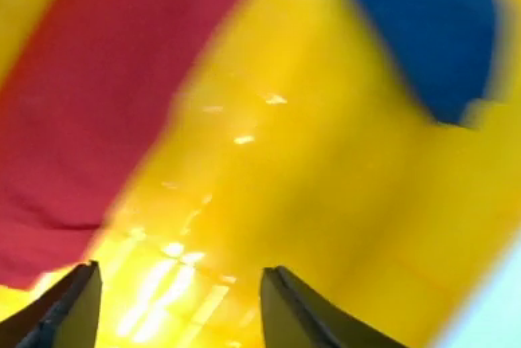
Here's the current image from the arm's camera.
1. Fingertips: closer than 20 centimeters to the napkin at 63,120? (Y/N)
Y.
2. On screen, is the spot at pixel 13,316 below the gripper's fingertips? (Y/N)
Y.
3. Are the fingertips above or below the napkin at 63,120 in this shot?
Below.
